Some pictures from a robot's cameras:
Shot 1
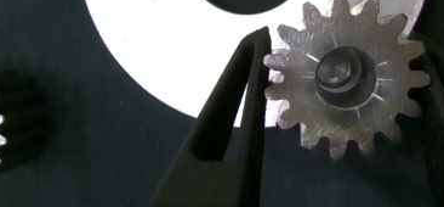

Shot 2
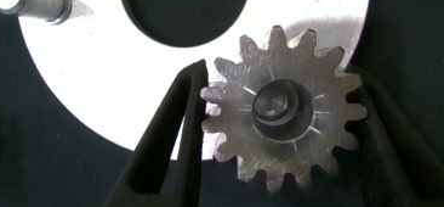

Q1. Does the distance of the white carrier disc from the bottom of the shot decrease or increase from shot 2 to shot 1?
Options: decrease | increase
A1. increase

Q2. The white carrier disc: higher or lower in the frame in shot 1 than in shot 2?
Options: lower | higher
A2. higher

